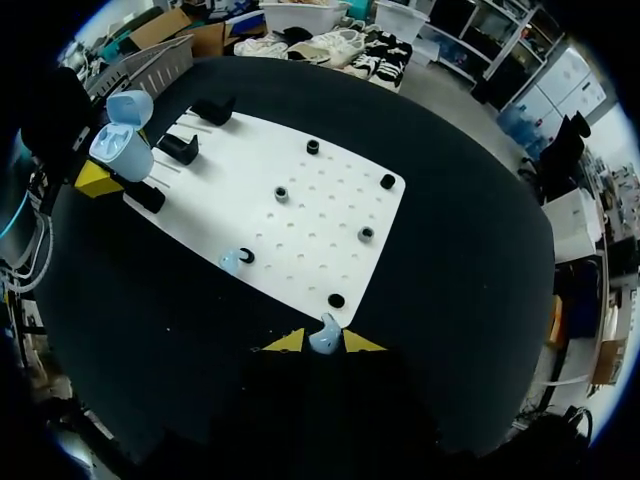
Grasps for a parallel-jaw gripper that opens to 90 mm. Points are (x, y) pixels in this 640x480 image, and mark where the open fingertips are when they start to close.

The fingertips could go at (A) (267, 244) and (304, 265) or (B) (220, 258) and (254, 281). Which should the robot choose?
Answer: B

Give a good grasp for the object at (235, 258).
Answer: [[213, 249], [268, 283]]

